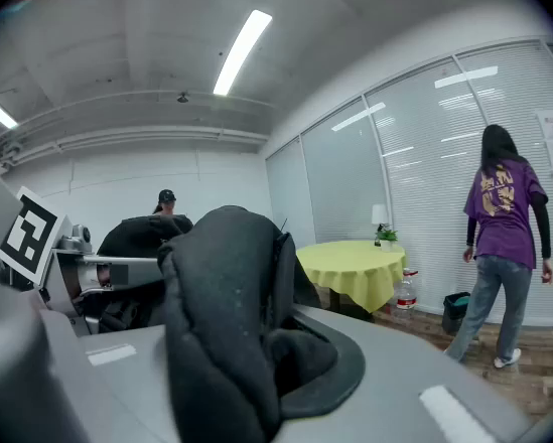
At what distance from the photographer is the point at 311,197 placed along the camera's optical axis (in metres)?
2.315

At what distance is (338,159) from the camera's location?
183.9 centimetres

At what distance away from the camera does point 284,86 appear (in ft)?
7.764

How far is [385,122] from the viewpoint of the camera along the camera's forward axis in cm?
127.0

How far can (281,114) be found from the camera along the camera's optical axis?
2.587 metres

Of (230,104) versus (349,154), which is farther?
(230,104)

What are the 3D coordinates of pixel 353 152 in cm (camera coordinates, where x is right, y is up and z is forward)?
(93.6, 84.3, 166.0)

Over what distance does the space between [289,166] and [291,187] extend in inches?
15.36

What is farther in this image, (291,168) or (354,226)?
(291,168)

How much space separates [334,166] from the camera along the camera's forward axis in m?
1.903

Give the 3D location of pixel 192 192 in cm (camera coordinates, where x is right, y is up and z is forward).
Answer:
(-159.3, 55.2, 265.6)

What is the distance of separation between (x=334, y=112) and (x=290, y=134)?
0.935m

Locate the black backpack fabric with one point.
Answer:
(220, 337)

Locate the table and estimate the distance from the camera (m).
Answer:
[354, 266], 0.931 m

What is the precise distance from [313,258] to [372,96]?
6.352 ft

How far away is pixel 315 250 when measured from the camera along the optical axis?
1.581 metres

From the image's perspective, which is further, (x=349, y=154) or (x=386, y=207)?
(x=349, y=154)

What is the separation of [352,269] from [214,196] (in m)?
2.713

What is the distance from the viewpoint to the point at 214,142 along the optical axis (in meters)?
2.944
